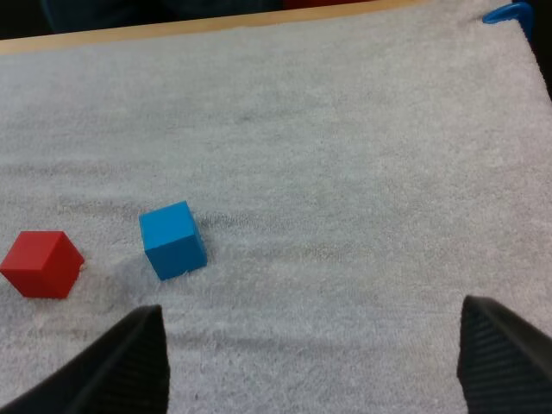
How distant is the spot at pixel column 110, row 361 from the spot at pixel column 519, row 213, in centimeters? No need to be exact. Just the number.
39
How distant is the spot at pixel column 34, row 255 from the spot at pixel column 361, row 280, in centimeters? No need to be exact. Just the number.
25
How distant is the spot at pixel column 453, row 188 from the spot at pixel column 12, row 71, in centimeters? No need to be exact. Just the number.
56
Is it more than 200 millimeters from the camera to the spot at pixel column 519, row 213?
yes
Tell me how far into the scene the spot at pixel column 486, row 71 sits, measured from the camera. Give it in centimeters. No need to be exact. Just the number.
54
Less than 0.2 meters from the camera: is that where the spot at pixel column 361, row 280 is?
no
